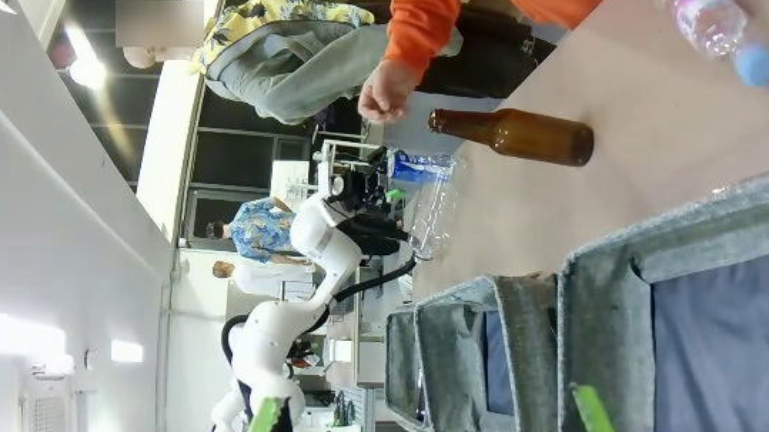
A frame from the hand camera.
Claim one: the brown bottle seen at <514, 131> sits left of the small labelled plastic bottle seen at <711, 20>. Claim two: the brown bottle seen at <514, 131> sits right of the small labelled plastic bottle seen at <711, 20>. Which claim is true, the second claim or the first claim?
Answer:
The first claim
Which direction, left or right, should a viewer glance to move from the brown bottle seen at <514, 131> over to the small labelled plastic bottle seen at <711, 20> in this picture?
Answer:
Right
